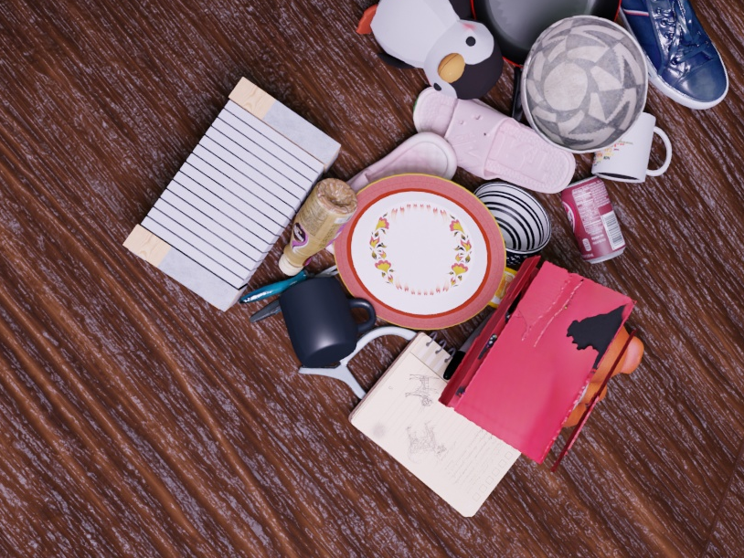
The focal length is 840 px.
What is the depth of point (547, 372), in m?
0.940
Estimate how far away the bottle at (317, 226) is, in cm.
108.9
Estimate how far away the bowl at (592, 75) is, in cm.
112.5
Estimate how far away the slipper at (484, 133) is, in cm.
114.1
